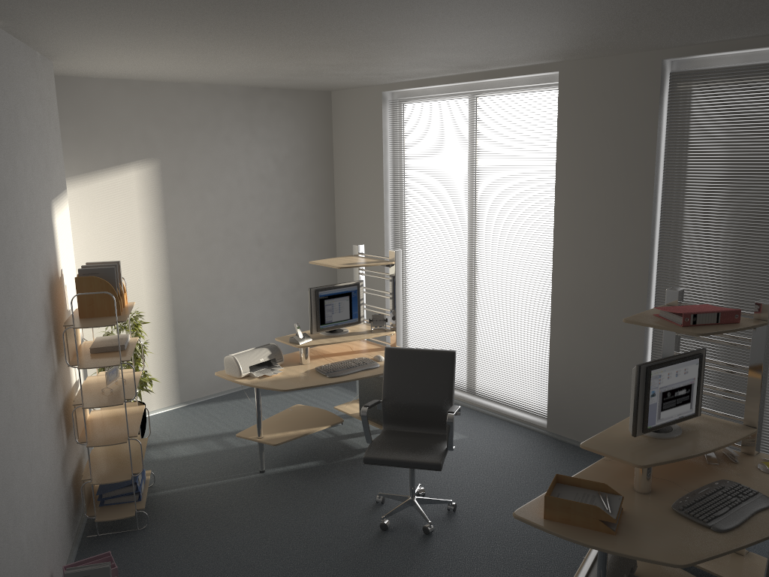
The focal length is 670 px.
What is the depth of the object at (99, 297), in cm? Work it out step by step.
Opposite edges: (77, 296), (122, 296)
Actual size ≈ 28.0 cm
Size in the image = 122 - 77 = 45 px
Depth = focal length × actual size / size in the image = 670 × 28.0 / 45 = 416.9 cm
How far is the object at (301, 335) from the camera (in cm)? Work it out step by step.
Opposite edges: (295, 323), (311, 341)
Actual size ≈ 19.3 cm
Size in the image = √((311 - 295)² + (341 - 323)²) = 24 px
Depth = focal length × actual size / size in the image = 670 × 19.3 / 24 = 538.8 cm
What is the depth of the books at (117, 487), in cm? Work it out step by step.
Opposite edges: (96, 494), (145, 478)
Actual size ≈ 34.7 cm
Size in the image = √((145 - 96)² + (494 - 478)²) = 52 px
Depth = focal length × actual size / size in the image = 670 × 34.7 / 52 = 447.1 cm
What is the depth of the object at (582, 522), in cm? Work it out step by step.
Opposite edges: (544, 519), (619, 519)
Actual size ≈ 33.9 cm
Size in the image = 619 - 544 = 75 px
Depth = focal length × actual size / size in the image = 670 × 33.9 / 75 = 302.8 cm
